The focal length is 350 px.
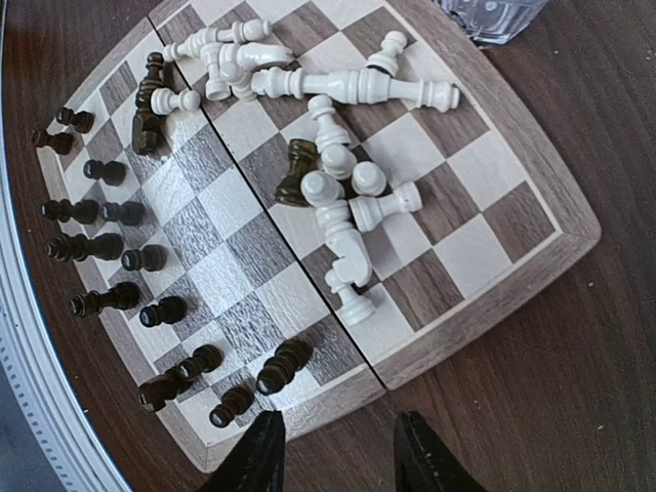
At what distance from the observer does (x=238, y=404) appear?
17.0cm

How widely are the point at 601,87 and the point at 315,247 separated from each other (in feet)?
0.696

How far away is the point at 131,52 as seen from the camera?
0.618 ft

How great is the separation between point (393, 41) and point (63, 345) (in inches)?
13.43

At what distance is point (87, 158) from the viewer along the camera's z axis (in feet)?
0.641

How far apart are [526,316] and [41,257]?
0.381 meters

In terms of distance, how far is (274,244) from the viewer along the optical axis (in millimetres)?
174

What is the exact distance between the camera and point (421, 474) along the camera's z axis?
0.066 meters

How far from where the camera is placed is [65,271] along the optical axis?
0.758 ft

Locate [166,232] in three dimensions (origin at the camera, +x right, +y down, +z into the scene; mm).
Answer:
(-96, -6, 185)

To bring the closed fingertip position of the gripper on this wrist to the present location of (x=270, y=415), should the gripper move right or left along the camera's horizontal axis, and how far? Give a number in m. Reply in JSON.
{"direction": "left", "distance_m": 0.019}

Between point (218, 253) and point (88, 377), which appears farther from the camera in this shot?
point (88, 377)

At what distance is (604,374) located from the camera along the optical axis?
169mm

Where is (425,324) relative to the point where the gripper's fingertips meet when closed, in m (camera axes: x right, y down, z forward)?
(0.044, -0.015, 0.071)

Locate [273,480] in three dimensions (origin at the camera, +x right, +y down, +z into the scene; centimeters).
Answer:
(-1.6, 6.5, 7.9)

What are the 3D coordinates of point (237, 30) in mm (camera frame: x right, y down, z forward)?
(-52, -117, 161)

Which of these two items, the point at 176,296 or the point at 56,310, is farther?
the point at 56,310

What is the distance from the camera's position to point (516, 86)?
17.6 centimetres

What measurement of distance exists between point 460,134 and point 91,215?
227 millimetres

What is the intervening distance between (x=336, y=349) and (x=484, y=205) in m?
0.102

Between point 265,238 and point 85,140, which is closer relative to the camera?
point 265,238

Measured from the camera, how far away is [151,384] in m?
0.157

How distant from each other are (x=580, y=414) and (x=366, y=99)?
0.236 m

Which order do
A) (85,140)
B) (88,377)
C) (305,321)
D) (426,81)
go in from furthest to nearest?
(88,377) > (85,140) > (305,321) > (426,81)

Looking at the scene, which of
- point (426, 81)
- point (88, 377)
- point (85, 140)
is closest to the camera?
point (426, 81)

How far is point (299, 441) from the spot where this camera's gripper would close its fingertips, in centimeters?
13.5

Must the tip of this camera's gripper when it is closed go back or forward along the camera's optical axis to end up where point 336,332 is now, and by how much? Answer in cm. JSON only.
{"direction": "forward", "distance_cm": 7.8}
